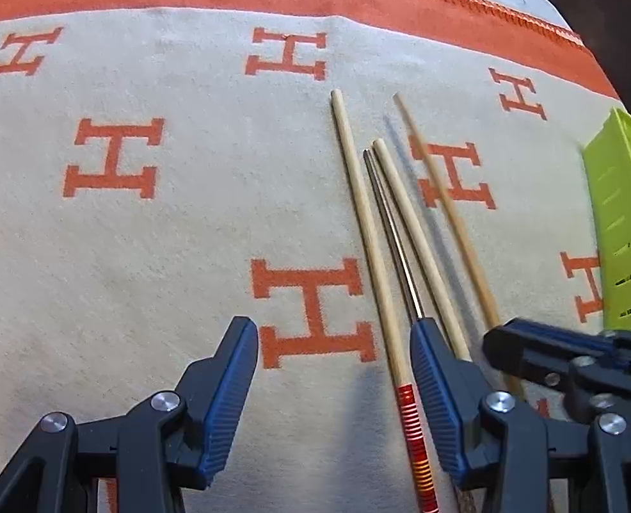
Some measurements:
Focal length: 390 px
**Please determine how far apart the red banded handle at pixel x=378, y=266 and the green slotted tray at pixel x=621, y=201 are. Measure in centimetres.**
17.2 cm

**From the camera's point of view, is the cream blanket at pixel x=121, y=266 more than 20 cm away? True or false?**
false

**In this picture, how far from the camera is the green slotted tray at pixel x=621, y=201, in centimetres?**
19.3 cm

**Which lies at a shorter distance from the camera: pixel x=244, y=325 or the red banded handle at pixel x=378, y=266?**
pixel x=244, y=325

